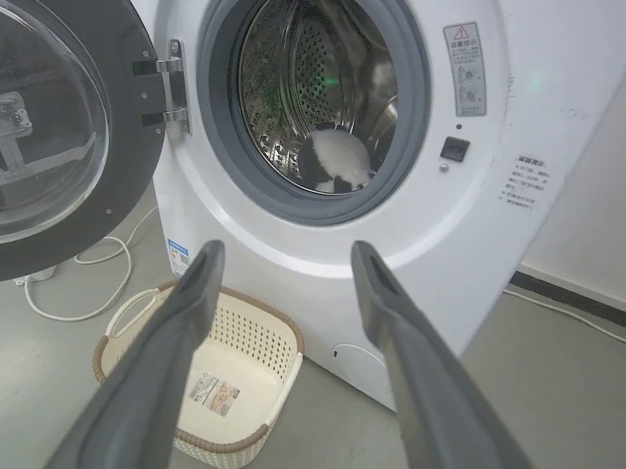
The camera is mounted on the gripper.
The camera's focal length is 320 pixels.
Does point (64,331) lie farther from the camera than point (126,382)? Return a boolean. True
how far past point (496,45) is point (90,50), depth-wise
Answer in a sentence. It's 86mm farther away.
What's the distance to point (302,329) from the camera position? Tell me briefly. Maybe 593mm.
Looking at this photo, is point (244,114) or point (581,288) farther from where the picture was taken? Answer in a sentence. The farther one is point (581,288).
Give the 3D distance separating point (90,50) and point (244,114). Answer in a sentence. That's roughly 251mm.
